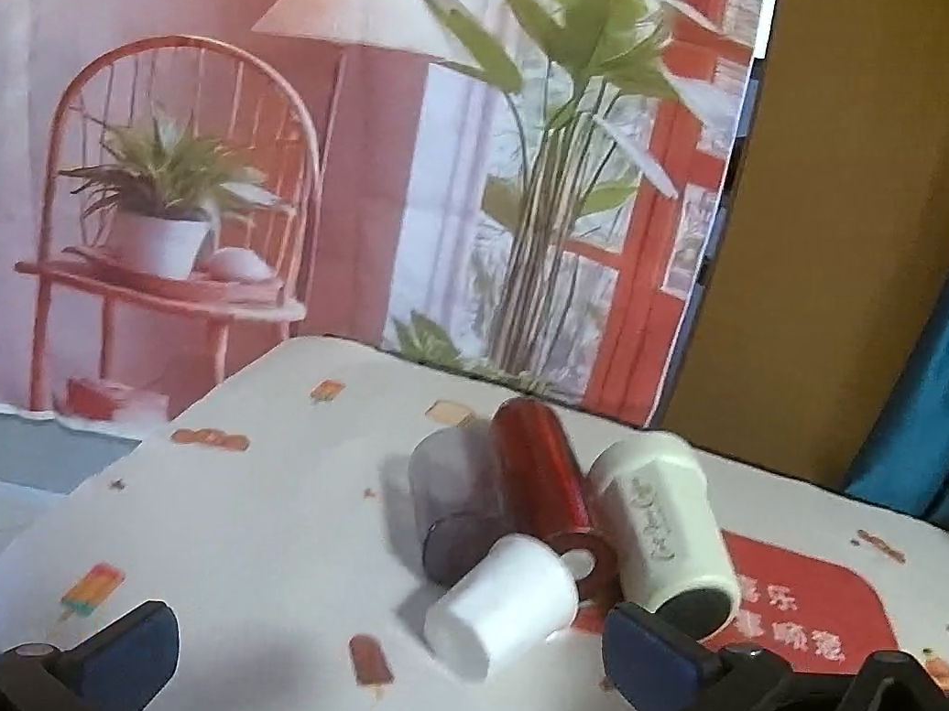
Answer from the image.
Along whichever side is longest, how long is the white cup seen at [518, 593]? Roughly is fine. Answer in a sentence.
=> My estimate is 85 millimetres.
